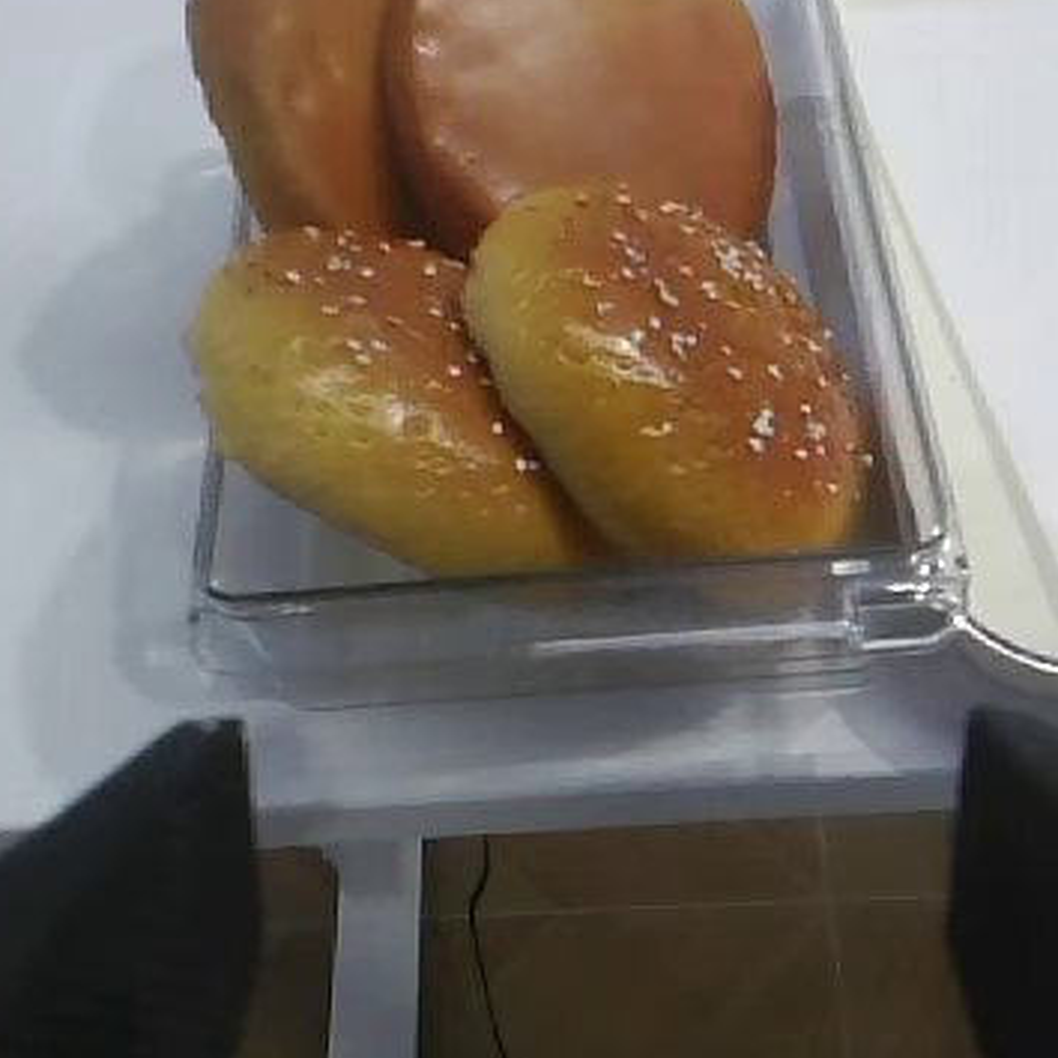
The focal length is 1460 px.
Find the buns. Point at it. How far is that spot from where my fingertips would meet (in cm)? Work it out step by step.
Where the fingertips would meet: at (598, 873), depth: about 12.1 cm
Buns: at (527, 336), depth: about 24.7 cm
Ahead = object depth - fingertip depth = 24.7 - 12.1 = 12.6 cm
Right of the fingertips: about -1.1 cm
Down from the fingertips: about -6.2 cm
Straight-line distance = sqrt(ahead^2 + right^2 + down^2) = sqrt(12.6^2 + (-1.1)^2 + (-6.2)^2) = 14.1 cm
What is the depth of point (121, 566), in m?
0.318
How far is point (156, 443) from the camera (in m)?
0.337
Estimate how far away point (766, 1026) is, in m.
1.066
